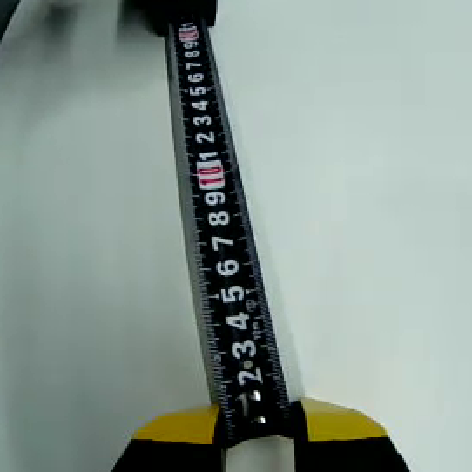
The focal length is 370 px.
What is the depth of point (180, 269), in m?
0.145
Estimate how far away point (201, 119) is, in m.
0.159
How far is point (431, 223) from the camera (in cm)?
14.7
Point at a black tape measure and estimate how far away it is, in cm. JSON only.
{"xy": [232, 309], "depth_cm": 12.8}
